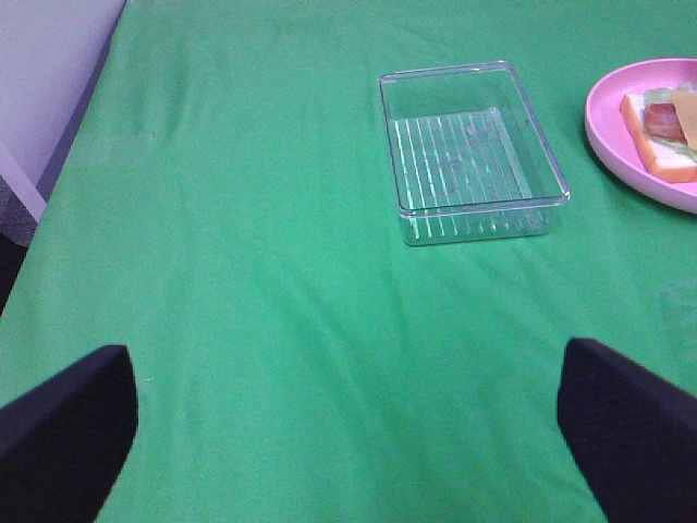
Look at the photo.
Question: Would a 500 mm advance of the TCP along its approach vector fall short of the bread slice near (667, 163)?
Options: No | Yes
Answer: No

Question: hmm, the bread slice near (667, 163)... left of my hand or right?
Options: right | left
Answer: right

